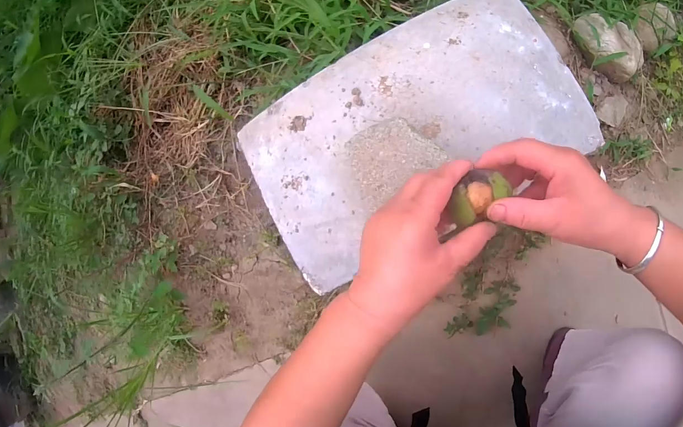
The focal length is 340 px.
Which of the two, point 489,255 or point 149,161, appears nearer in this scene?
point 489,255

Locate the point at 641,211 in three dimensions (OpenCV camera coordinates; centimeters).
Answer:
(21.0, -0.3, 17.2)

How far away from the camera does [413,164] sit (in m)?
0.334

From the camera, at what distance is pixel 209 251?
2.407 ft

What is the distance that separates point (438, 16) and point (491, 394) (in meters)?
0.644

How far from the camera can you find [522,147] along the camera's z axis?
209mm

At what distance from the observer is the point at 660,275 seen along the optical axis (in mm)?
167

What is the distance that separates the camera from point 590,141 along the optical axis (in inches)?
12.39

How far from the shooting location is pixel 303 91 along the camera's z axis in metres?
0.428

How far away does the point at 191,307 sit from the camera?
2.441 feet

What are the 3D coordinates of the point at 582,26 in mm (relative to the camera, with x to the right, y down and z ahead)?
(397, -336, 415)

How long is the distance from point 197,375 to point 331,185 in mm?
687

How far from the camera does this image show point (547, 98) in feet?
1.082

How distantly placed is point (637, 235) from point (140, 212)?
3.135ft

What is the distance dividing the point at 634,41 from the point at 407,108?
18.47 inches

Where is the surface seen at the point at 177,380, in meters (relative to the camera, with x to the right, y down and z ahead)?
(-0.482, 0.453, 0.799)

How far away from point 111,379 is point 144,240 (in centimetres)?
70.9

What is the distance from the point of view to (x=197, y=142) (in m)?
0.701

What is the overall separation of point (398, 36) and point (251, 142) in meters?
0.239
